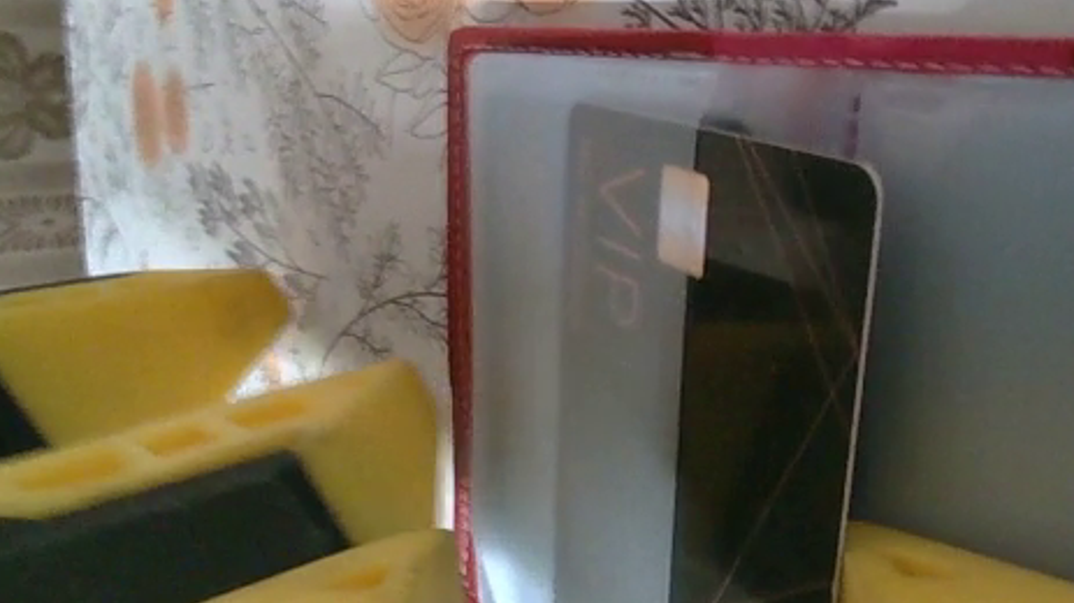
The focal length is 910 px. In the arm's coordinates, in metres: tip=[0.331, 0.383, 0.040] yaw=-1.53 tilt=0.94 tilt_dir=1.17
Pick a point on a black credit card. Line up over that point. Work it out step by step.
Black credit card: at (773, 432)
Where the gripper would land: (733, 530)
Gap right in the image ≈ 0.007 m
Gap up in the image ≈ 0.014 m
Image right, in the arm's axes = (cos(yaw), sin(yaw)) = (cos(-1.53), sin(-1.53)) = (0.041, -0.999)
Image up, in the arm's axes = (-sin(yaw), cos(yaw)) = (0.999, 0.041)
Move = gap right × image right + gap up × image up = 0.007 × (0.041, -0.999) + 0.014 × (0.999, 0.041) = (0.014, -0.006) m
New position = tip + move = (0.331, 0.383) + (0.014, -0.006) = (0.345, 0.377) m
Distance to move = √(0.014² + (-0.006)²) = 0.015 m
Already lined up (within 0.02 m)? 0.015 < 0.02, so yes
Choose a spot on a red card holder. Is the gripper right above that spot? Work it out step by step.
Red card holder: at (460, 362)
Where the gripper would land: (733, 530)
Gap right in the image ≈ -0.076 m
Gap up in the image ≈ 0.005 m
Image right, in the arm's axes = (cos(yaw), sin(yaw)) = (cos(-1.53), sin(-1.53)) = (0.041, -0.999)
Image up, in the arm's axes = (-sin(yaw), cos(yaw)) = (0.999, 0.041)
Move = gap right × image right + gap up × image up = -0.076 × (0.041, -0.999) + 0.005 × (0.999, 0.041) = (0.002, 0.076) m
New position = tip + move = (0.331, 0.383) + (0.002, 0.076) = (0.333, 0.459) m
Distance to move = √(0.002² + 0.076²) = 0.076 m
Lined up (within 0.02 m)? 0.076 ≥ 0.02, so no
